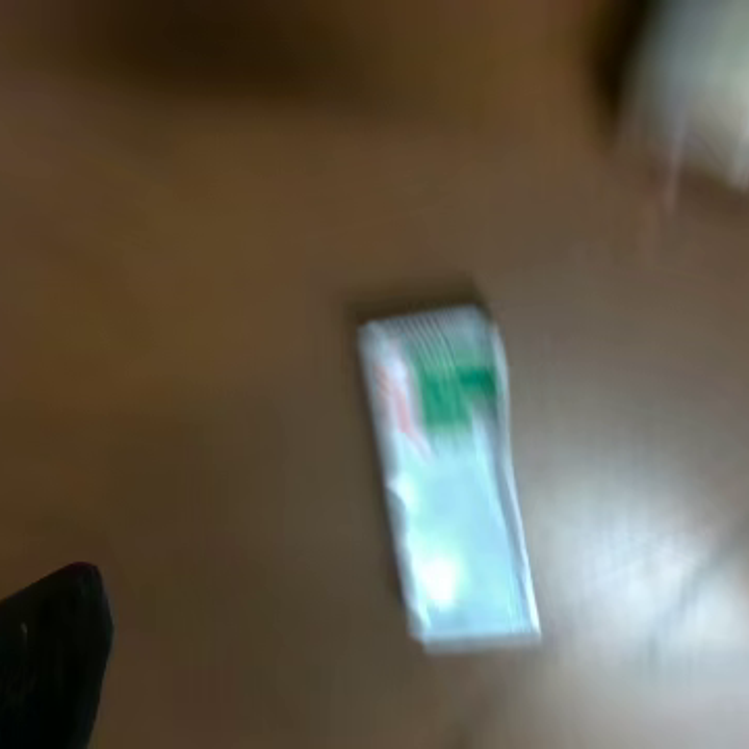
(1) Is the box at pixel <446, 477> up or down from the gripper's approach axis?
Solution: Move down.
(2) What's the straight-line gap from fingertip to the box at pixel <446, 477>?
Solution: I'd put it at 18.5 cm.
